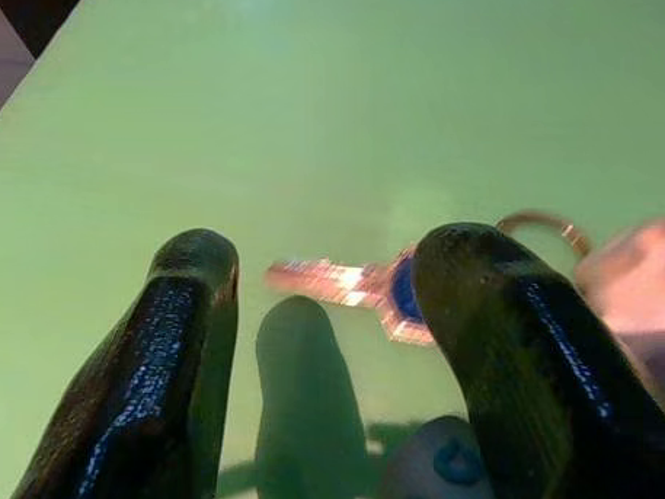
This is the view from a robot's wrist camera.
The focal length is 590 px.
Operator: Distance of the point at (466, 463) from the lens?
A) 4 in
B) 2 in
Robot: A
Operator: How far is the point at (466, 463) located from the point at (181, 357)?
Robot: 2 in
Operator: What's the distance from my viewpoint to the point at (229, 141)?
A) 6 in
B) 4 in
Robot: A
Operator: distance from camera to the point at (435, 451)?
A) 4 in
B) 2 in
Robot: A
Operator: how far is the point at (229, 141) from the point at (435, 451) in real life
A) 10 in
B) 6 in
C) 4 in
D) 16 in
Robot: C
